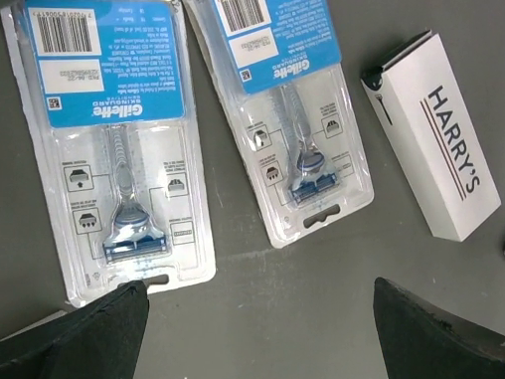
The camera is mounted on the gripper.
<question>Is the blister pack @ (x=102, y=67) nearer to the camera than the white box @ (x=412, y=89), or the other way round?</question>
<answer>That would be the blister pack.</answer>
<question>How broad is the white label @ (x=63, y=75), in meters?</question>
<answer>I'd say 0.018 m.</answer>
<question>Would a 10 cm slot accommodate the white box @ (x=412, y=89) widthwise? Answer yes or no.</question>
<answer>yes</answer>
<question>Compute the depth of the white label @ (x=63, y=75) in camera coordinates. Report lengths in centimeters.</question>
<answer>22.1 cm from the camera.</answer>
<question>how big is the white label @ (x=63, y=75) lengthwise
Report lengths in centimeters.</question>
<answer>Roughly 3.2 cm.</answer>
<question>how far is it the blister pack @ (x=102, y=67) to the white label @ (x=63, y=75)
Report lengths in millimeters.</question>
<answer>Just about 23 mm.</answer>
